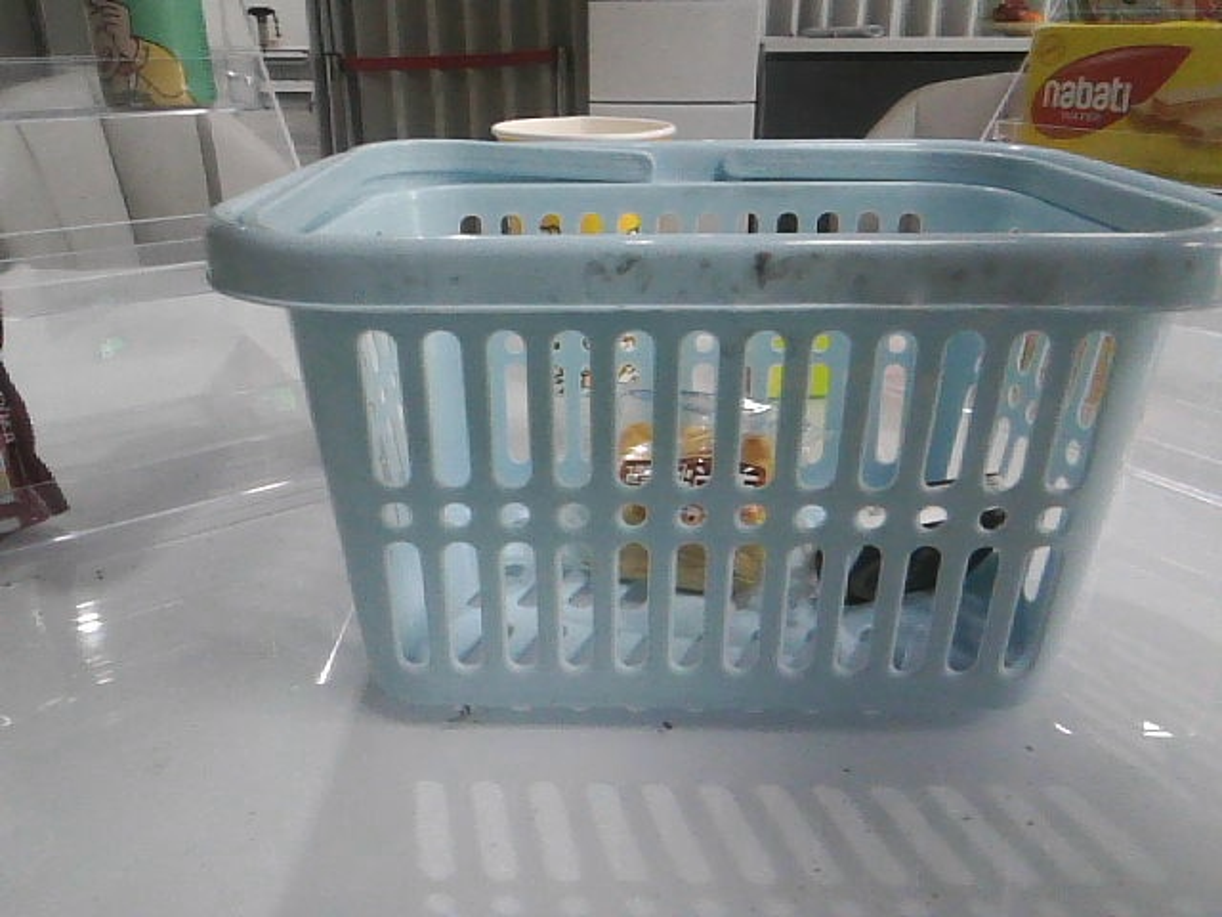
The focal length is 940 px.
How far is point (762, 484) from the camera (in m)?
0.29
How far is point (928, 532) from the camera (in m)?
0.30
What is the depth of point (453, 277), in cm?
24.8
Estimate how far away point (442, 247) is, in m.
0.25
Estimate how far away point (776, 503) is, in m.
0.30
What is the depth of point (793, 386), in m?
0.28
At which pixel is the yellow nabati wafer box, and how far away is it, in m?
(1138, 94), 0.591 m
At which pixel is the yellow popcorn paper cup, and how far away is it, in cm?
(577, 128), 68.0 cm
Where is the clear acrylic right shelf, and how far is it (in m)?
(1009, 127), 0.666 m
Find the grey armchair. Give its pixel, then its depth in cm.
(963, 106), 162.8 cm
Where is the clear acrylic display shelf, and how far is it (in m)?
(159, 392), 0.664 m
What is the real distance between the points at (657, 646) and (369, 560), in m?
0.10
